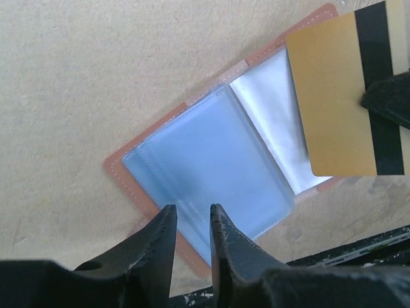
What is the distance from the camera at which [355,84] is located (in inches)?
5.69

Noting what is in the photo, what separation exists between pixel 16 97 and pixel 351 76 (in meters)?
0.17

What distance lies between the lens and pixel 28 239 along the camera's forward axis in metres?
0.16

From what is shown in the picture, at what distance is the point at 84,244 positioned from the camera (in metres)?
0.17

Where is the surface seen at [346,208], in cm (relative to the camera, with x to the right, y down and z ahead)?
(11.0, 4.2, 21.9)

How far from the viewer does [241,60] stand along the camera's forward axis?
171 millimetres

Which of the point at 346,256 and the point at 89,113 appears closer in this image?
the point at 89,113

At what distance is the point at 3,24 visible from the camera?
13.6 cm

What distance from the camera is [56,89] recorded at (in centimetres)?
14.7

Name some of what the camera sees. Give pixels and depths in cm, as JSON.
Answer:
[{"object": "stitched tan-pink leather-like card holder", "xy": [213, 178], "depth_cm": 17.5}, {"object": "smooth gold plastic card", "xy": [335, 108], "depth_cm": 15.5}]

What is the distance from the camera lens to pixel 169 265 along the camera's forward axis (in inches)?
4.85

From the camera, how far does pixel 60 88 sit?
0.484ft

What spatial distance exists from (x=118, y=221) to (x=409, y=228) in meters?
0.24

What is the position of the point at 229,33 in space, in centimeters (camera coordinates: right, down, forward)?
(1.4, -6.9, 16.6)

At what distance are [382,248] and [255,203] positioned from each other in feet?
0.46

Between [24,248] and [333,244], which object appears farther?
[333,244]

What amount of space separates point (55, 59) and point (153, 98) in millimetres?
51

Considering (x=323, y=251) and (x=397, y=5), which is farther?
(x=323, y=251)
